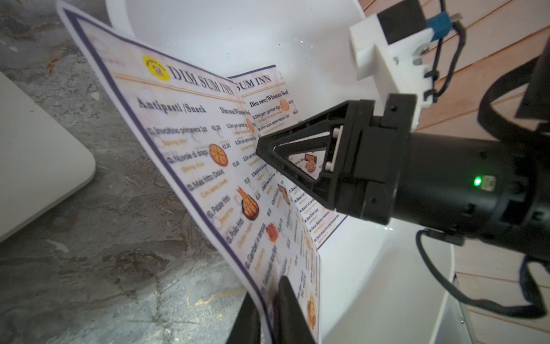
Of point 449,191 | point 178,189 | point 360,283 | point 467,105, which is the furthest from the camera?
point 467,105

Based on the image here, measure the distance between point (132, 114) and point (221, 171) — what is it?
44 millimetres

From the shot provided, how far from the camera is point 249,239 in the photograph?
0.310 feet

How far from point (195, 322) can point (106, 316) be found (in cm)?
5.9

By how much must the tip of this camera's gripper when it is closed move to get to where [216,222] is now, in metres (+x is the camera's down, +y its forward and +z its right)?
(-0.032, -0.016, -0.022)

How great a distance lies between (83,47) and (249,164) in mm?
92

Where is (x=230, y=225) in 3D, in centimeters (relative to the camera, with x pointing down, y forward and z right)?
(2.1, 8.7, -1.8)

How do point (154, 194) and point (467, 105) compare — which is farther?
point (467, 105)

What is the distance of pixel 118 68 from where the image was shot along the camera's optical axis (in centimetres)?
7.2

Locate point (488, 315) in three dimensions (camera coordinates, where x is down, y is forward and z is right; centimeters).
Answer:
(24.6, 36.2, 41.3)

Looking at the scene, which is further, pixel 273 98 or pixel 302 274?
pixel 273 98

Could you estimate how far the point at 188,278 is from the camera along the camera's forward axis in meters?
0.154

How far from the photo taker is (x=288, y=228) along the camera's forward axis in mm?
150

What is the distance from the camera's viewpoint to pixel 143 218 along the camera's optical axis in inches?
5.70

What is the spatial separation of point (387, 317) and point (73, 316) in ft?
0.903

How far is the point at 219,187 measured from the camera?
0.093m

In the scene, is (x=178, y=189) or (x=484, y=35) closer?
(x=178, y=189)

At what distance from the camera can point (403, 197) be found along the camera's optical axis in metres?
0.113

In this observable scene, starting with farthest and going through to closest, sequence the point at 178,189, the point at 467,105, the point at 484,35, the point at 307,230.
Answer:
the point at 467,105, the point at 484,35, the point at 307,230, the point at 178,189

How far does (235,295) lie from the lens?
17.0 cm

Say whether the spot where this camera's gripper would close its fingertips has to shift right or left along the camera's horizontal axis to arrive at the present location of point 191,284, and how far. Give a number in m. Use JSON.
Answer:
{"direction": "left", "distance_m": 0.063}

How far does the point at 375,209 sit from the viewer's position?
10.0 centimetres

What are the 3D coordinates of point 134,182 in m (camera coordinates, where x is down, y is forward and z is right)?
(0.005, 0.145, -0.102)

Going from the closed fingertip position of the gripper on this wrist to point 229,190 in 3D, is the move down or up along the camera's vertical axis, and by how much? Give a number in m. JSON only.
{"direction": "up", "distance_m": 0.043}

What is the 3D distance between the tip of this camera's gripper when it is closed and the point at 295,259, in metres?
0.042

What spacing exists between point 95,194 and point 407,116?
0.198 metres

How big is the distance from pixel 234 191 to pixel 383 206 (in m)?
0.078
